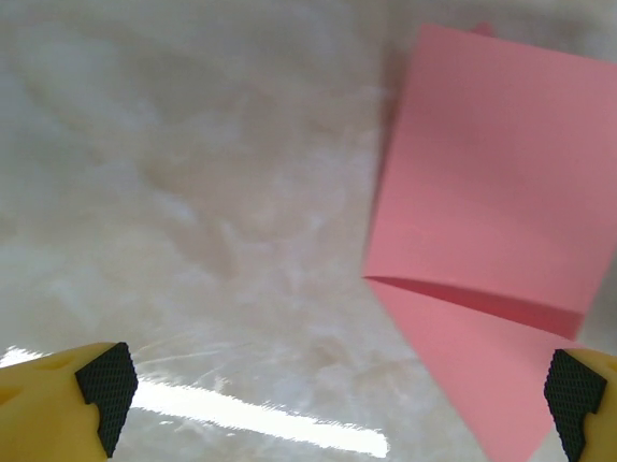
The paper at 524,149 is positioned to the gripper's right.
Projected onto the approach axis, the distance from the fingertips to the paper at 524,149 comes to 86 millimeters.
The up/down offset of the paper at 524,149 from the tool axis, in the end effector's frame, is 23 millimeters up.
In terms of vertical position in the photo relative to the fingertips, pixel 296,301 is further up.
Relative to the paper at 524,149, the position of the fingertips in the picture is lower.
